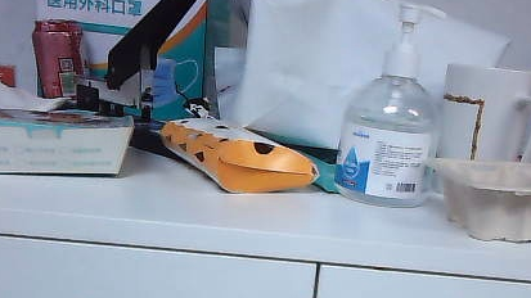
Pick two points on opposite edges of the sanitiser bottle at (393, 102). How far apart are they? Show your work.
Physical size ≈ 17.1 cm
Endpoints: (375, 204), (412, 5)
Apparent size = sqrt((412 - 375)^2 + (204 - 5)^2) = 202 px
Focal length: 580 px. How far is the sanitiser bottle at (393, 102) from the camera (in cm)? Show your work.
Depth = focal length * physical size / apparent size = 580 * 17.1 / 202 = 49.1 cm
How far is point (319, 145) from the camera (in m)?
0.616
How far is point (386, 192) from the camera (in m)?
0.495
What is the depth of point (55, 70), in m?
0.769
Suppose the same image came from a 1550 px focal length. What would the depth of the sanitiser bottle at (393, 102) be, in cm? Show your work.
Depth = focal length * physical size / apparent size = 1550 * 17.1 / 202 = 131.2 cm
